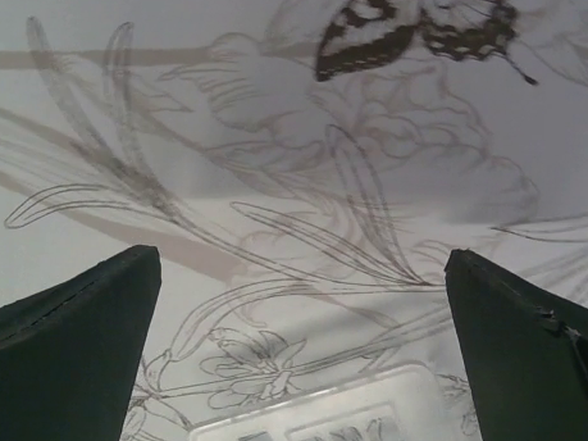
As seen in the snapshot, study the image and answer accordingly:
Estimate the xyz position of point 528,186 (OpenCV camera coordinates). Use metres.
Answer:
(0.075, -0.011, 0.157)

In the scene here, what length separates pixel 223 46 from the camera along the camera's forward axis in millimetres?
153

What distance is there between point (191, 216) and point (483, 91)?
0.335 feet

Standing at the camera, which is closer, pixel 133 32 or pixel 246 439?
pixel 133 32

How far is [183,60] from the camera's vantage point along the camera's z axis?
0.15 meters

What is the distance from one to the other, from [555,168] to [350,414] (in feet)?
0.38

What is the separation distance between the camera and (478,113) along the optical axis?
0.497 feet

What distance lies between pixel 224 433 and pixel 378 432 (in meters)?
0.06

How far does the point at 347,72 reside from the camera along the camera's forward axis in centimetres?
15.2

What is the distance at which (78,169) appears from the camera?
0.17 m

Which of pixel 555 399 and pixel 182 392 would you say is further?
pixel 182 392

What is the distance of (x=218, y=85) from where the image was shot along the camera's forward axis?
15.7 centimetres

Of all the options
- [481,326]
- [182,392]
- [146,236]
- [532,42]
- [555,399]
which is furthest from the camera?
[182,392]

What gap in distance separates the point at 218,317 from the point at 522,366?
0.11 meters

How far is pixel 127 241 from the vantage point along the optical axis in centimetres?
17.8

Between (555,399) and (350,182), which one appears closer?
(555,399)

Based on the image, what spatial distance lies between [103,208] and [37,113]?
0.122ft

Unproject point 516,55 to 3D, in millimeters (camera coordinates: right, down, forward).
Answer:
(66, -49, 145)

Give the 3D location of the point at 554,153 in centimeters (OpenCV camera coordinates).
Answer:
(8.1, -2.1, 15.3)

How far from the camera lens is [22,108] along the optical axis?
16.5 cm

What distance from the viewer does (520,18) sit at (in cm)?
14.2

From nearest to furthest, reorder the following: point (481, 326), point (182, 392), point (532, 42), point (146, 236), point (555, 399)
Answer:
1. point (555, 399)
2. point (481, 326)
3. point (532, 42)
4. point (146, 236)
5. point (182, 392)
